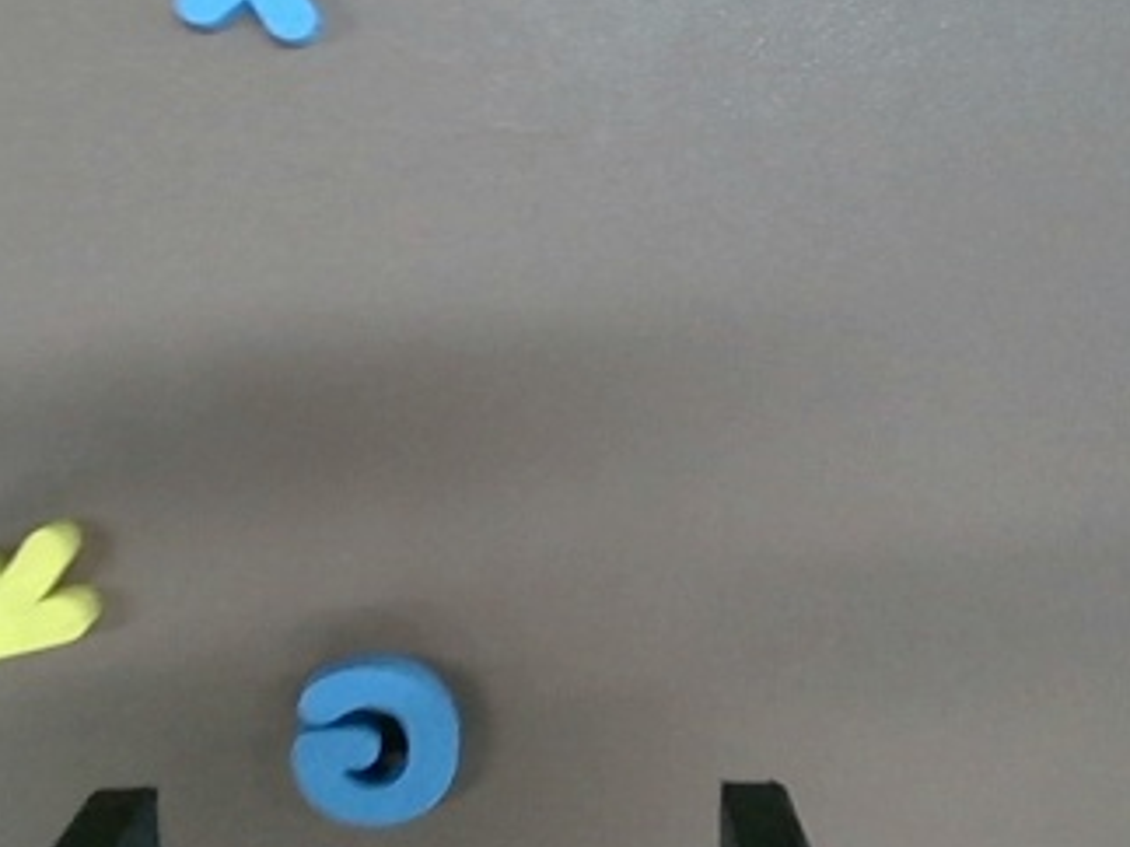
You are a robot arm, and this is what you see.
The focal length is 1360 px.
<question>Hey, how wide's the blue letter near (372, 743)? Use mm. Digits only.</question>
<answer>32</answer>
